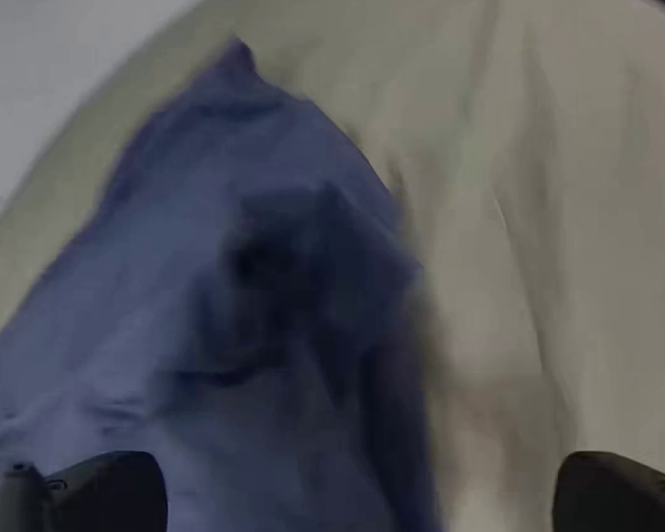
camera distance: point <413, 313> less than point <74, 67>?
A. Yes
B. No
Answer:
A
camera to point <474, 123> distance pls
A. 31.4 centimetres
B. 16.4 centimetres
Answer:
B
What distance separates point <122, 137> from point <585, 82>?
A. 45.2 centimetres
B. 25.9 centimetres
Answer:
A
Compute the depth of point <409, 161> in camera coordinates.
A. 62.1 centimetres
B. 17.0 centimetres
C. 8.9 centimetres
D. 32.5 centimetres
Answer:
B
